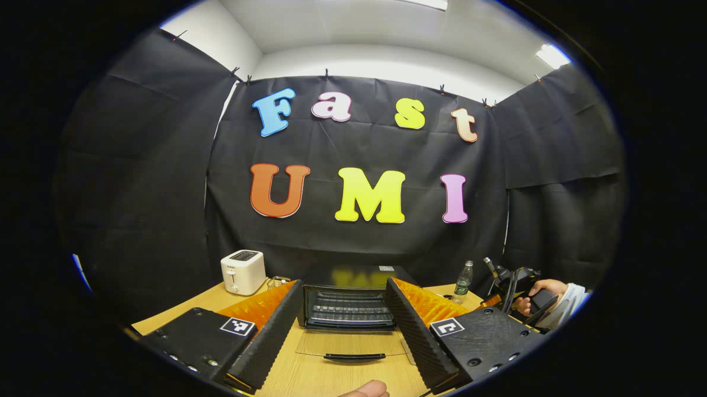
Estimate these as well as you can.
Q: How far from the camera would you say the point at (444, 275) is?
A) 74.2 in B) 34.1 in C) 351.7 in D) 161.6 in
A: B
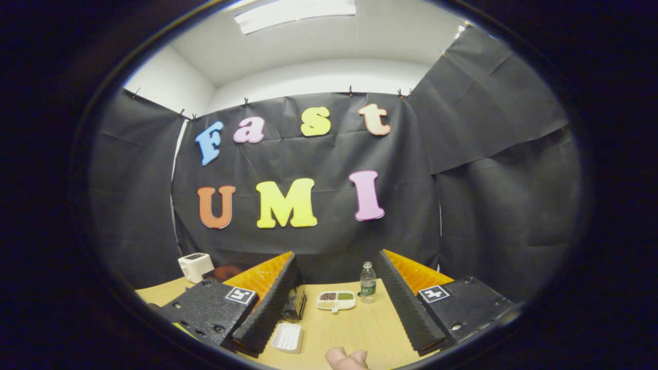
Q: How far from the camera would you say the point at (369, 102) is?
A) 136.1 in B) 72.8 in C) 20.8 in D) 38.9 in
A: D
